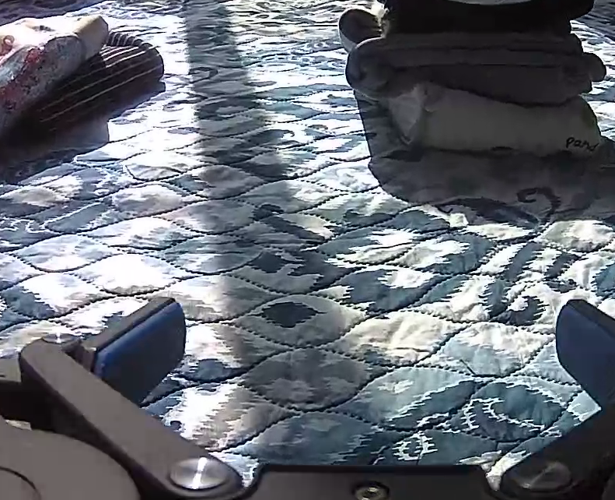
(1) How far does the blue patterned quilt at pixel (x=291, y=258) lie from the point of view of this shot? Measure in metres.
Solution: 0.42m
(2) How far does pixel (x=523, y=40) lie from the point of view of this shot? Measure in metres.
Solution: 0.50m
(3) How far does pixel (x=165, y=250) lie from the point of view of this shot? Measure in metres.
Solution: 0.43m
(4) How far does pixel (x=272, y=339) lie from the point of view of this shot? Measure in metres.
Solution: 0.36m
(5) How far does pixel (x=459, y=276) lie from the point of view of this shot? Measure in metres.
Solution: 0.41m
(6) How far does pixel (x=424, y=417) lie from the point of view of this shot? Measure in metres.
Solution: 0.32m
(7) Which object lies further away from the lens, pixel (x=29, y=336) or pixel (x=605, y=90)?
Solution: pixel (x=605, y=90)
